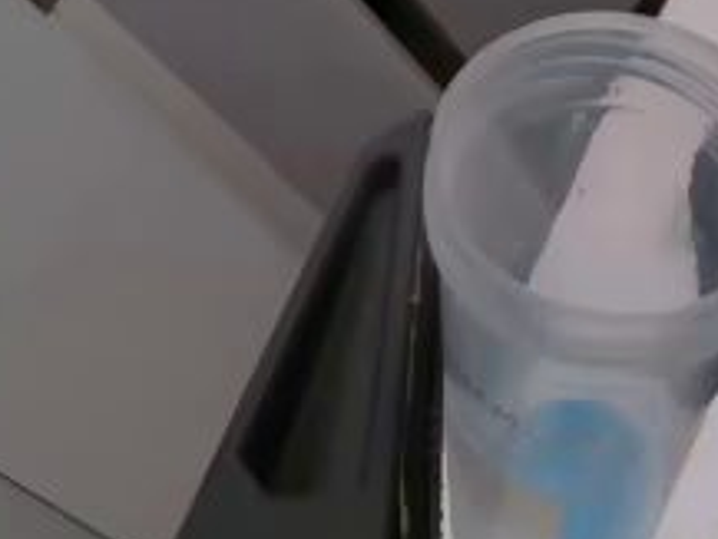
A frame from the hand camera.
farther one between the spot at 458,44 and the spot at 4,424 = spot at 458,44
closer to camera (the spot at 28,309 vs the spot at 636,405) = spot at 636,405
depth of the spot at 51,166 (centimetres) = 86
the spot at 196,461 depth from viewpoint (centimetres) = 108
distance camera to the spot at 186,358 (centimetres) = 100
